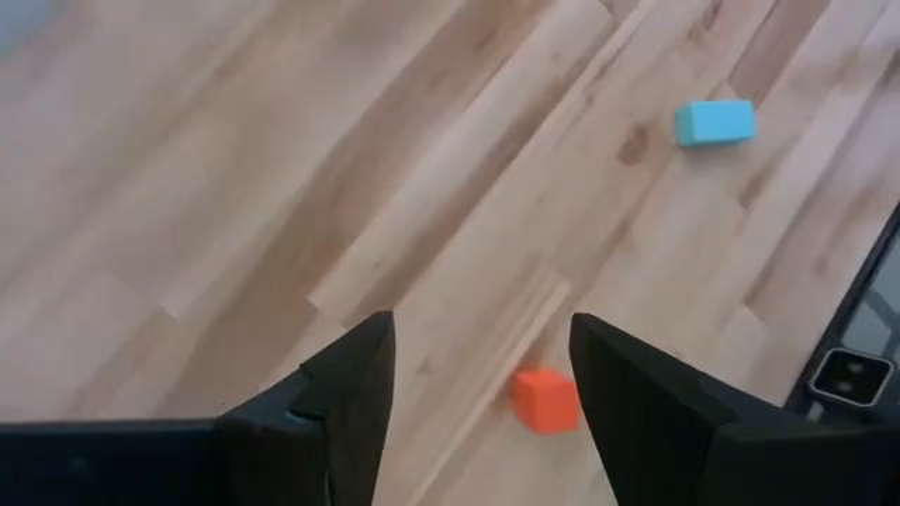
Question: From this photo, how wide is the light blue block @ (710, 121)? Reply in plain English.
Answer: My estimate is 3.0 centimetres.

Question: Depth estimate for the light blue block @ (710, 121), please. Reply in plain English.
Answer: I'd estimate 32.6 centimetres.

